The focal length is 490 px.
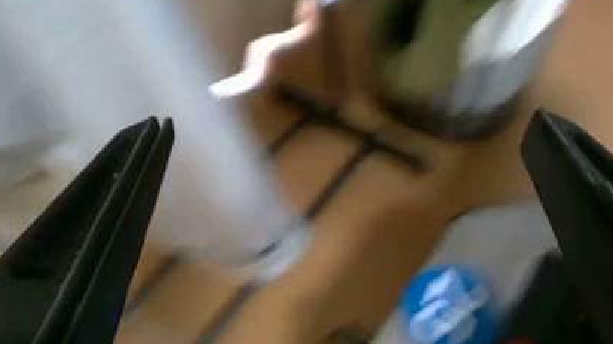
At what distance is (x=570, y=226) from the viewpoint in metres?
0.131

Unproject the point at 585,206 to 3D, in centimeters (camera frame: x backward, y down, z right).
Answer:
(-12.4, 0.9, 7.1)

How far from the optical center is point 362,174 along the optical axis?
37.95 inches

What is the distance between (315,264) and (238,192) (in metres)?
0.501

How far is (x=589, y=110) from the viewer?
0.958m

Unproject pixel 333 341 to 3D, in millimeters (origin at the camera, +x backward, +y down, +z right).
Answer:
(-805, 277, 41)

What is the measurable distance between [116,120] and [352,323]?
0.627 metres

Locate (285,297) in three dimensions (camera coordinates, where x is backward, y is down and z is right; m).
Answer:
(-0.849, 0.216, -0.039)

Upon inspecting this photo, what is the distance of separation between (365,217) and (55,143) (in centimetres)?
65.5

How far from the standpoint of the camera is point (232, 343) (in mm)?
815

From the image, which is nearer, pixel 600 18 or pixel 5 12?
pixel 5 12

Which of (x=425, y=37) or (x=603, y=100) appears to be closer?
(x=425, y=37)

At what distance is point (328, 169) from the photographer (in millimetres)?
985

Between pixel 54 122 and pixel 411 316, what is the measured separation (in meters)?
0.416

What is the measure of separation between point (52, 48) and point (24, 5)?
0.029 metres

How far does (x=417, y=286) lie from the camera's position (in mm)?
566

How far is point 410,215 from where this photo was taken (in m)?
0.916

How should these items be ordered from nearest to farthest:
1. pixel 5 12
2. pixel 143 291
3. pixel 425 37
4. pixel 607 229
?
1. pixel 607 229
2. pixel 5 12
3. pixel 425 37
4. pixel 143 291

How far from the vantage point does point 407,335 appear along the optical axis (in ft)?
1.813

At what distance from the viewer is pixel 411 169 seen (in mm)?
962

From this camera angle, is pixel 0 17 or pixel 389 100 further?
pixel 389 100

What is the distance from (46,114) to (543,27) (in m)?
0.598

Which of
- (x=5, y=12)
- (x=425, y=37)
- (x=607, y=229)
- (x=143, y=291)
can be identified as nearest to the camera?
(x=607, y=229)
